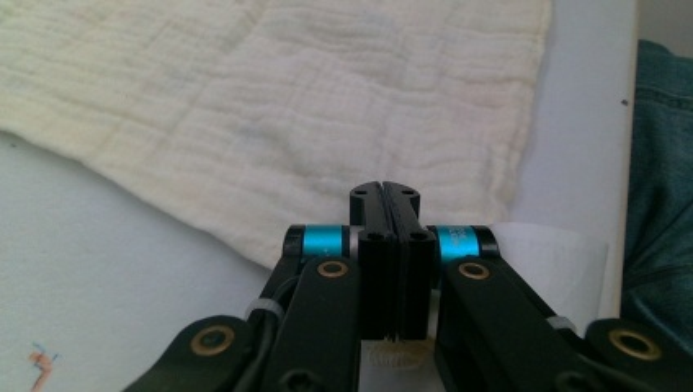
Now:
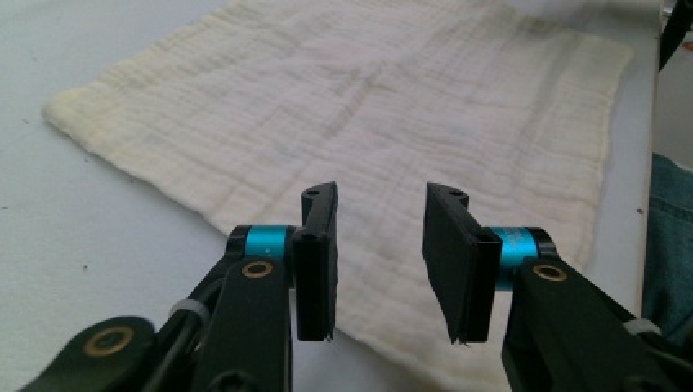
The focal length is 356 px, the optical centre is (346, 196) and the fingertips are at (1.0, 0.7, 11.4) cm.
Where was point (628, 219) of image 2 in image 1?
[608, 113]
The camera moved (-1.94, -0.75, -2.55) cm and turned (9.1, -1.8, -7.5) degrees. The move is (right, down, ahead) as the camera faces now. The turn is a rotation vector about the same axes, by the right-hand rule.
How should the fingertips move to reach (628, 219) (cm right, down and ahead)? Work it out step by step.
In image 1: (608, 113)
Lens distortion: small, but the shift is too small to rely on once the turn is undone
Estimated depth ≈ 17.1 cm
Right of the camera ≈ 13.7 cm
Down from the camera ≈ 1.1 cm
From the fingertips = (right, down, depth) - fingertips = (13.7, 1.1, 17.1) - (1.0, 0.7, 11.4) = (12.7, 0.4, 5.7) cm
Between the fingers? no
